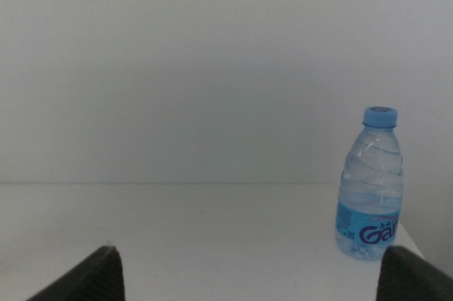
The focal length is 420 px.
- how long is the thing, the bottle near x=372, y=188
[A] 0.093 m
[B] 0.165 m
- B
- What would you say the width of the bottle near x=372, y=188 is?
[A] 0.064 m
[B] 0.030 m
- A
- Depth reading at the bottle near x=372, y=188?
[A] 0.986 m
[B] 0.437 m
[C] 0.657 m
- B
